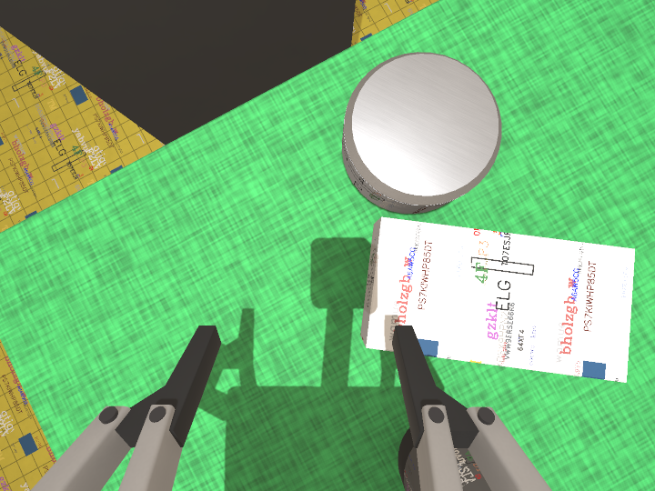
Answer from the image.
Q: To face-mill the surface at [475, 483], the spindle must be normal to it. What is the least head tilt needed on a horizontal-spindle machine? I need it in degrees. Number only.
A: 0
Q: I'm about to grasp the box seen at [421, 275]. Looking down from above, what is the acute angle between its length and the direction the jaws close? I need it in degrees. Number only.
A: 7
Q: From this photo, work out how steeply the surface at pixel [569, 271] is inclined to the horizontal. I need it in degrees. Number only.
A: 0
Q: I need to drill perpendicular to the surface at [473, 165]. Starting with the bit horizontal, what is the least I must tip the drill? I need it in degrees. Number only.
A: 90
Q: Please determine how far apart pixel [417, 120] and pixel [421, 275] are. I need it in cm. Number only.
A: 8.2
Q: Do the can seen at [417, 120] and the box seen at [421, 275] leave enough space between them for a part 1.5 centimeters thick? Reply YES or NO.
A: NO
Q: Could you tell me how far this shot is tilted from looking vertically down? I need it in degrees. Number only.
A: 4
